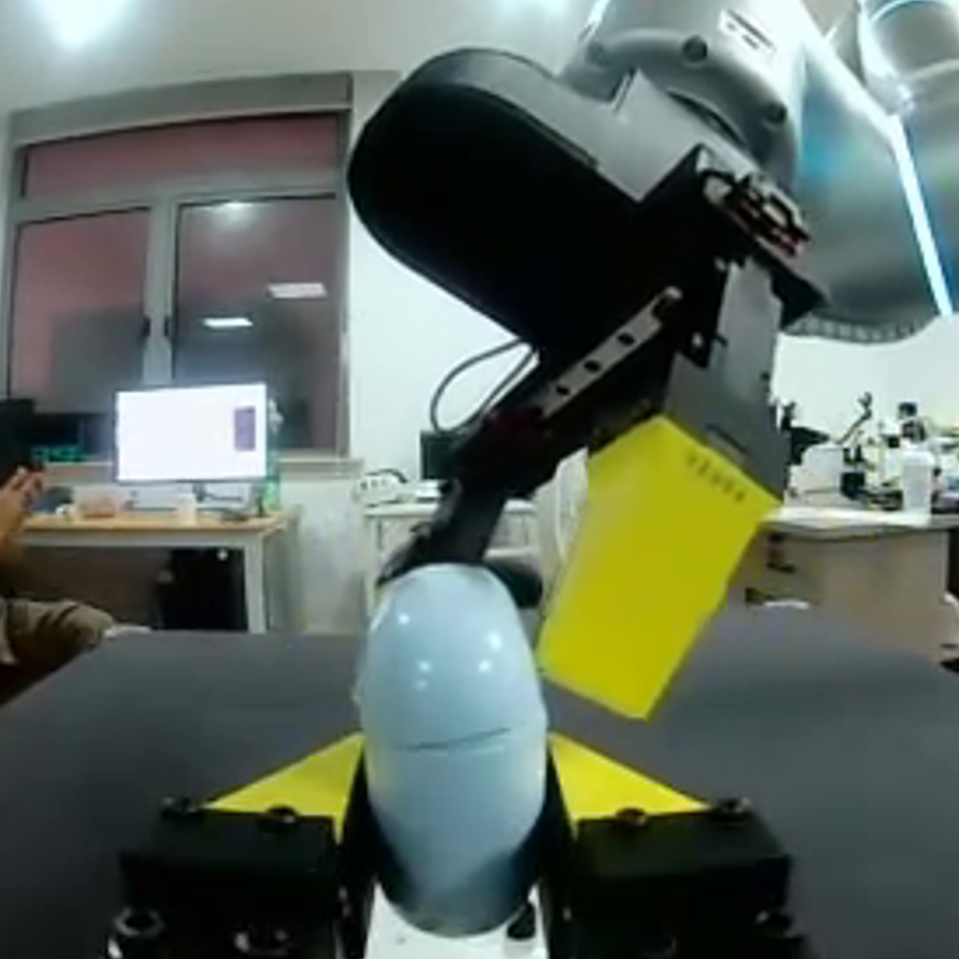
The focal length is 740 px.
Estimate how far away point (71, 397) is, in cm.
277.0
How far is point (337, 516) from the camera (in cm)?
266.4
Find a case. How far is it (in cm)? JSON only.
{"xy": [453, 747], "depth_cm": 9.2}
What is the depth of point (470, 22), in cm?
229.8
